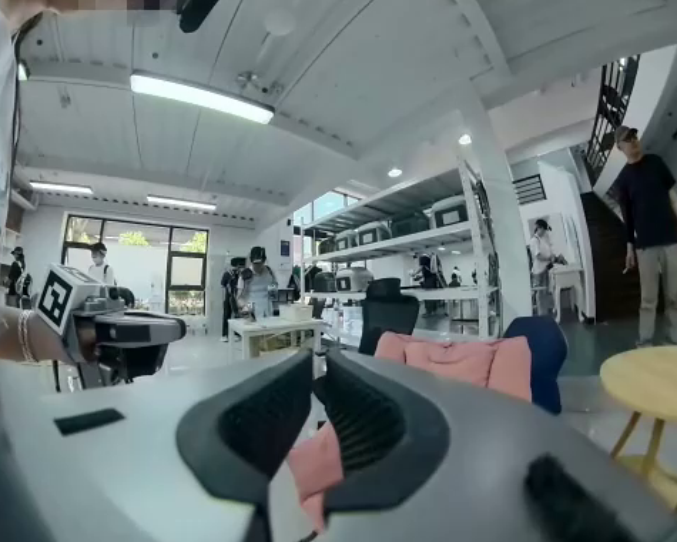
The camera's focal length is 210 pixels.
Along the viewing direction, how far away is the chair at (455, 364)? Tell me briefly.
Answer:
Around 80 centimeters.
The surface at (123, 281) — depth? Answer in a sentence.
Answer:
The depth is 344 centimeters.
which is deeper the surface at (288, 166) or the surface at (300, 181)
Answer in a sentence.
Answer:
The surface at (300, 181), it's more distant.
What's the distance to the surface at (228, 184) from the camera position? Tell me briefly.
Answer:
Close to 328 centimeters.
